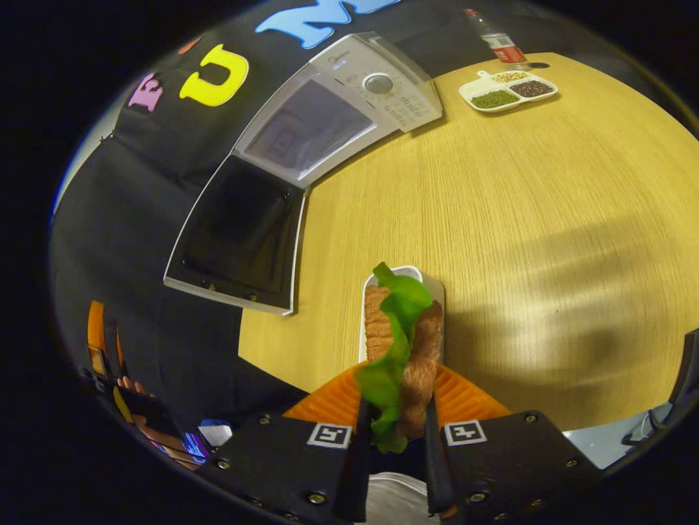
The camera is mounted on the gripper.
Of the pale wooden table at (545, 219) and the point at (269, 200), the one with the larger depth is the point at (269, 200).
